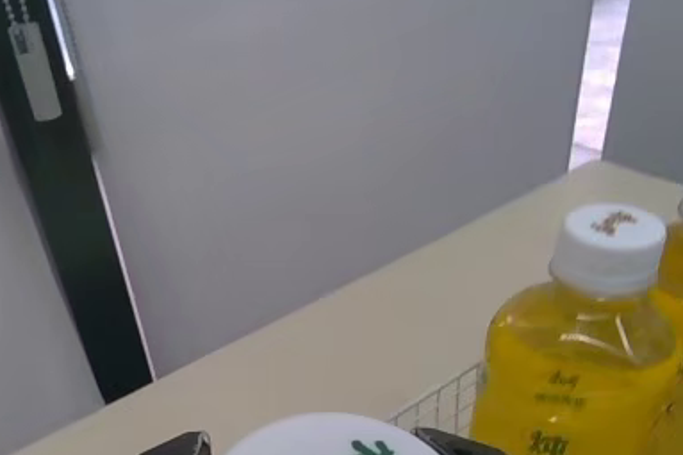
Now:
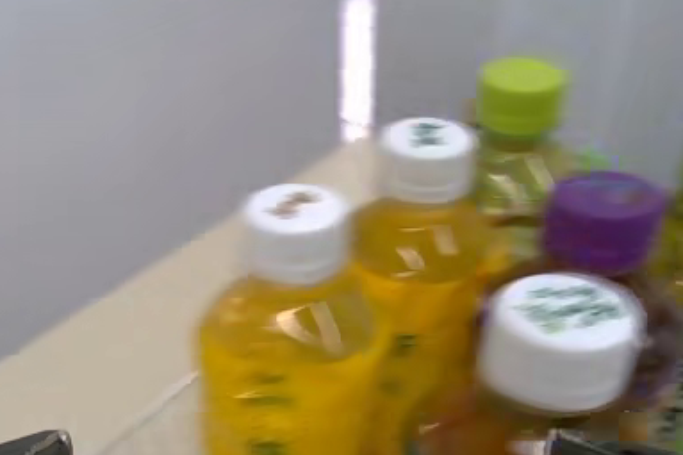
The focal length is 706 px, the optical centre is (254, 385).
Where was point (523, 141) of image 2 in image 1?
out of view
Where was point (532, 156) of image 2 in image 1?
out of view
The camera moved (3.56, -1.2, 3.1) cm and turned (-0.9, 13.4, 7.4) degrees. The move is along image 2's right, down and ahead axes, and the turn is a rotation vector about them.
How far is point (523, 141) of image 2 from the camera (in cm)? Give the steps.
In image 1: out of view, so can't triangulate
Depth by eye ≈ 24.1 cm
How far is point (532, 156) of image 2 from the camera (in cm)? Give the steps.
In image 1: out of view, so can't triangulate
Depth by eye ≈ 24.2 cm
